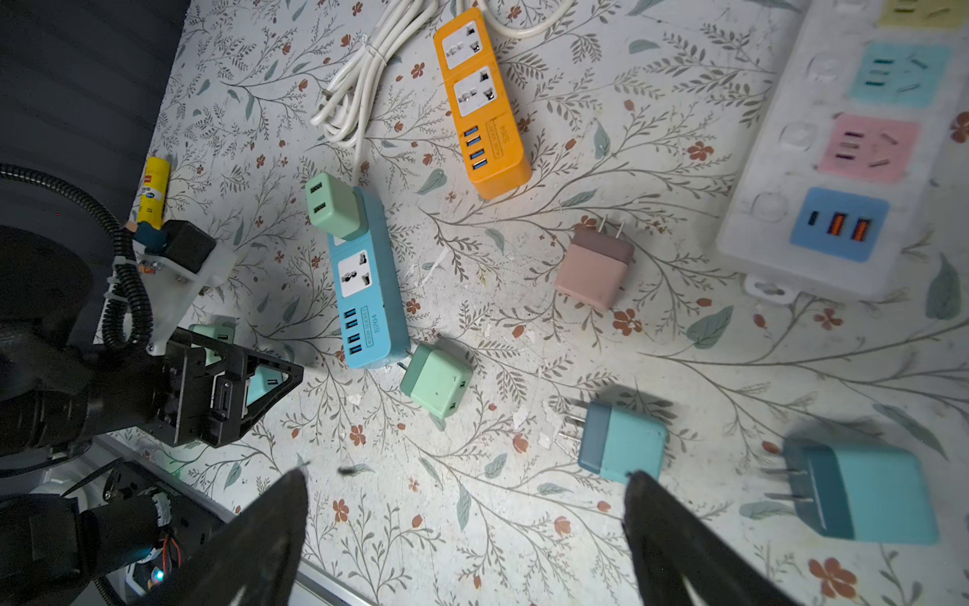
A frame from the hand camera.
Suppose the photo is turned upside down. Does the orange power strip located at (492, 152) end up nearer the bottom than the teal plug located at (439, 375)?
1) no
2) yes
2
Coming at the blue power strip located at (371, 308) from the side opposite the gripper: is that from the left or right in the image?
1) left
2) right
1
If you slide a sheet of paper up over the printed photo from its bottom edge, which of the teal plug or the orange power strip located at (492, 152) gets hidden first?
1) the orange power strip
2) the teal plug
2
